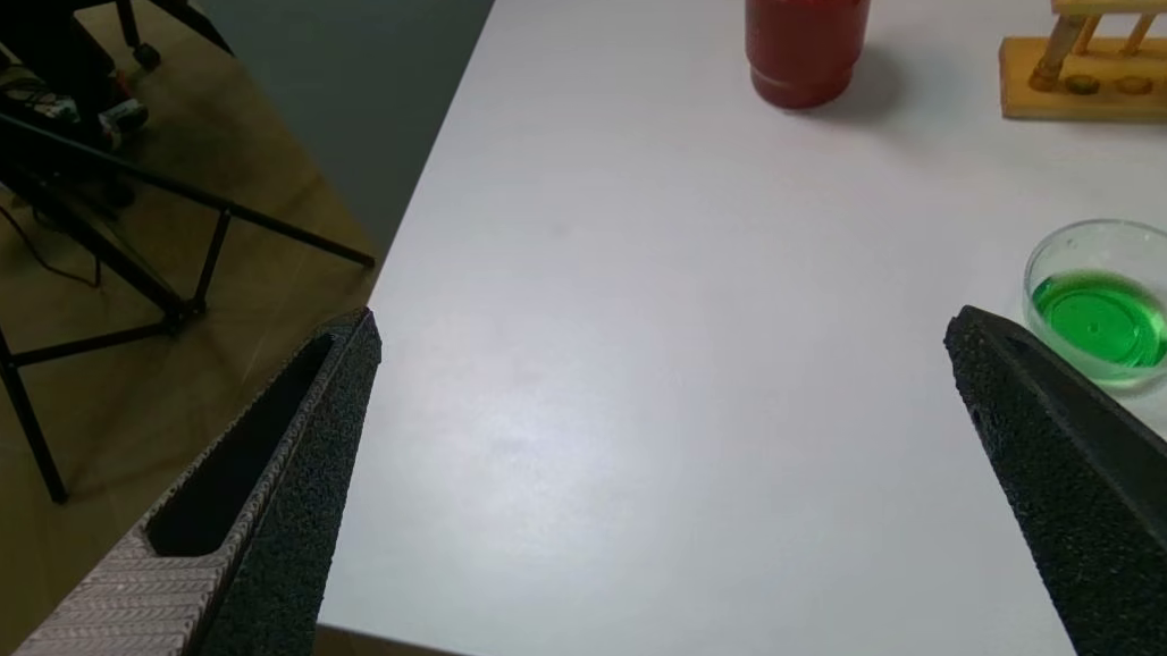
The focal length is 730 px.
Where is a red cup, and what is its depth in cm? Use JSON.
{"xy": [804, 25], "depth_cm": 44.1}
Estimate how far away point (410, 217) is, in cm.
51.0
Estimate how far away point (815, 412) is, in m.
0.395
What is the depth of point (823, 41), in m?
0.451
